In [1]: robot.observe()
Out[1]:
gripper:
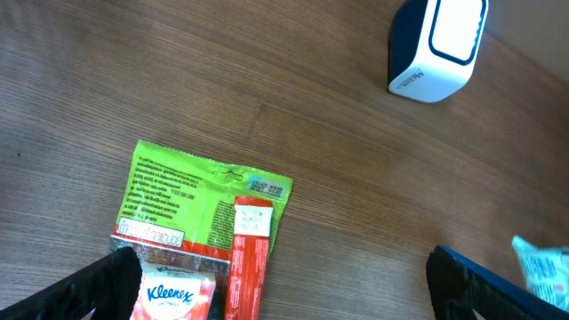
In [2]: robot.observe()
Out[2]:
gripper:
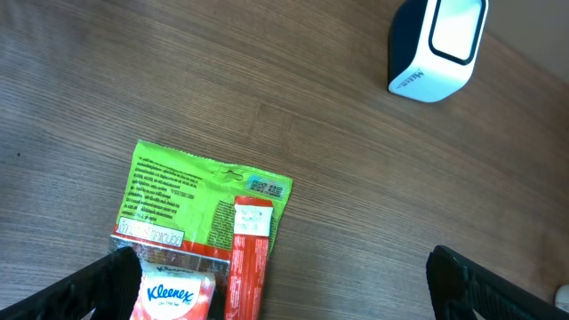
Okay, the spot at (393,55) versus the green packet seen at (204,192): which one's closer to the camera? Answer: The green packet seen at (204,192), I think.
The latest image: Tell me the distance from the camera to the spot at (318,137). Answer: 318 mm or so.
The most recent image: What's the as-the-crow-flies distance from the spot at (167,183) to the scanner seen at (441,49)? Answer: They're about 319 mm apart.
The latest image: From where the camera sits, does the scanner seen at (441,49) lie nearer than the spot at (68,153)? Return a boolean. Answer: false
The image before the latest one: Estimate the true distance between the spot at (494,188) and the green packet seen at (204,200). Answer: Somewhere around 411 mm.
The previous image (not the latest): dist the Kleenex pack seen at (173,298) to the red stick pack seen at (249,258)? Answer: Looks like 65 mm.
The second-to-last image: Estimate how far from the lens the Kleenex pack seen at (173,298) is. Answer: Close to 186 mm.
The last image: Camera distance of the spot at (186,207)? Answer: 232 mm.
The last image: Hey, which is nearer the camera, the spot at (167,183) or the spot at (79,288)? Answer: I'd say the spot at (79,288).
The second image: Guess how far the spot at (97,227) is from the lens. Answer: That's 226 mm.
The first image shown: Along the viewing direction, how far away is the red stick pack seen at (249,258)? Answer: Around 234 mm.
